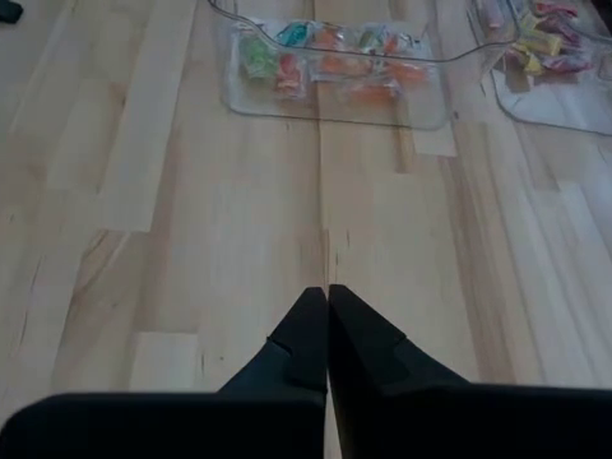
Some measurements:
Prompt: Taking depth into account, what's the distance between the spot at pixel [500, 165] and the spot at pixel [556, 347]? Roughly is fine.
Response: 176 mm

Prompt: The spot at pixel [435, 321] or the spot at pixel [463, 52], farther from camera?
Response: the spot at pixel [463, 52]

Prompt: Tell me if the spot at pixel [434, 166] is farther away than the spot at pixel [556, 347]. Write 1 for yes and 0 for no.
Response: 1

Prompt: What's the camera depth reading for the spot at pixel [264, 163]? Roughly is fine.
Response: 368 mm

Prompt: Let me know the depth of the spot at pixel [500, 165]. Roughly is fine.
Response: 415 mm

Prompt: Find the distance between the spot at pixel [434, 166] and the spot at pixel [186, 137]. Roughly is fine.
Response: 232 mm

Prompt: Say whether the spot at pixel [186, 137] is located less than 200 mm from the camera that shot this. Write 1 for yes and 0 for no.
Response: 0

